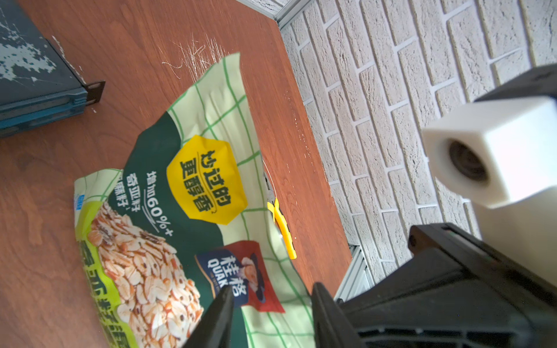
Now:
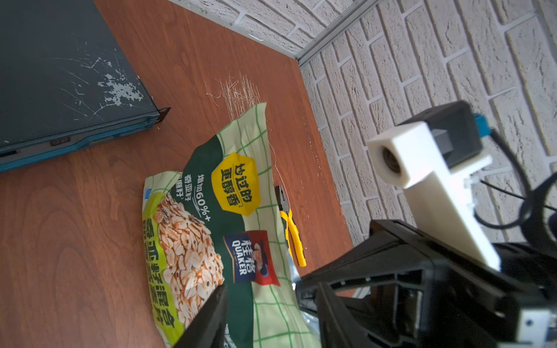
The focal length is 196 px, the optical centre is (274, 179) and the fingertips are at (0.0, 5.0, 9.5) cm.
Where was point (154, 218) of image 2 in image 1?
[89, 240]
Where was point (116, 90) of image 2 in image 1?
[4, 56]
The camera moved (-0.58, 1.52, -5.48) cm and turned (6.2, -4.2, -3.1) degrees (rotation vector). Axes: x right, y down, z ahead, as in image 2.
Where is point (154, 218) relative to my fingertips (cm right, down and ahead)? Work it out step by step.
Same point in image 1: (89, 240)
Lens distortion: small
Without the rotation = (89, 240) rotated by (-6.2, 4.2, 3.1) degrees = (105, 250)
Parallax in x = 105 - 154 = -49 px
Pixels from centre = 105 - 274 = -169 px
Depth = (focal length * move right - pixels from centre * move ahead) / parallax = (196 * (-0.58) - (-169) * (-5.48)) / (-49) = (-113.68 - 926.12) / (-49) = -1039.8 / (-49) = 21.2 cm
Right of the camera ≈ -13.0 cm
Down from the camera ≈ 4.0 cm
Offset = (right, down, depth) - fingertips = (-13.0, 4.0, 21.2) - (0.0, 5.0, 9.5) = (-13.0, -1.0, 11.7) cm
Between the fingers? no
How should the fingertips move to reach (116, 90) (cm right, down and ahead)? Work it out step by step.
Same point in image 1: (4, 56)
Lens distortion: small
Without the rotation = (4, 56) rotated by (-6.2, 4.2, 3.1) degrees = (61, 81)
Parallax in x = 61 - 116 = -55 px
Pixels from centre = 61 - 274 = -213 px
Depth = (focal length * move right - pixels from centre * move ahead) / parallax = (196 * (-0.58) - (-213) * (-5.48)) / (-55) = (-113.68 - 1167.24) / (-55) = -1280.92 / (-55) = 23.3 cm
Right of the camera ≈ -18.8 cm
Down from the camera ≈ -9.9 cm
Offset = (right, down, depth) - fingertips = (-18.8, -9.9, 23.3) - (0.0, 5.0, 9.5) = (-18.8, -14.9, 13.8) cm
Between the fingers? no
